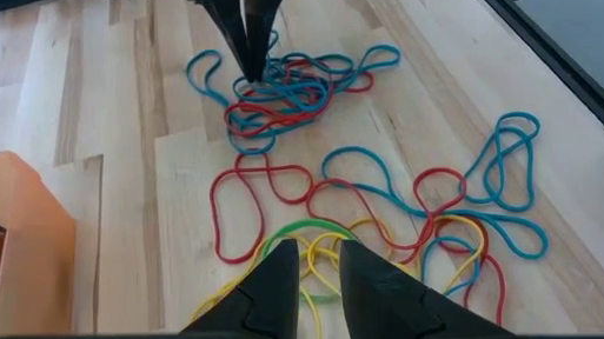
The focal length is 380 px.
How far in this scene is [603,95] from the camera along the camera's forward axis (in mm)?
285

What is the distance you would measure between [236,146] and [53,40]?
0.275m

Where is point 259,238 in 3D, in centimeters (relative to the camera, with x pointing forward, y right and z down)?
(24.9, -2.8, 4.6)

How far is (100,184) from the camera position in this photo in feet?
0.948

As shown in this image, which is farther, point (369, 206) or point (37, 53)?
point (37, 53)

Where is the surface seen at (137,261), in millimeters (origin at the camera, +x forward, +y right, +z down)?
(248, -111, 62)

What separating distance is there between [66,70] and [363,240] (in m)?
0.339

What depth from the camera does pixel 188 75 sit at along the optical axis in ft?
1.146

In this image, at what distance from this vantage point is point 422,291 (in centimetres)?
7.3

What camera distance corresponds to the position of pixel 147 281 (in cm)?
24.0

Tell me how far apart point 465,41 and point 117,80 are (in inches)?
12.46

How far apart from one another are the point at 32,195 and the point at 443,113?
0.286 m

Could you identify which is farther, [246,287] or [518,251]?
[518,251]

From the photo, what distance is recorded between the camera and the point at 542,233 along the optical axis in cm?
23.1

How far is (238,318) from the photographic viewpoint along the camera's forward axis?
0.200ft

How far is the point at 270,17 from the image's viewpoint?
0.940ft

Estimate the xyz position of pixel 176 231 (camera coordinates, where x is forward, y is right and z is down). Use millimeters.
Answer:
(259, -88, 43)

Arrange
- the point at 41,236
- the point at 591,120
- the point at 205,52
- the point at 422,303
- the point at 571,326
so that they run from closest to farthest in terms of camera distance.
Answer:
the point at 422,303 < the point at 571,326 < the point at 41,236 < the point at 591,120 < the point at 205,52

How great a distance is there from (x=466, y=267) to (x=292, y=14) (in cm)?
28.5

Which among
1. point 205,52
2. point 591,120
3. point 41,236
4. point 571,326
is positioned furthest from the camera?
point 205,52

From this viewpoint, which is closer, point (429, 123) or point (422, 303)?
point (422, 303)

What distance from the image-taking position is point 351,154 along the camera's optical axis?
11.05 inches

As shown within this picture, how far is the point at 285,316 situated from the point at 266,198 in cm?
20.4
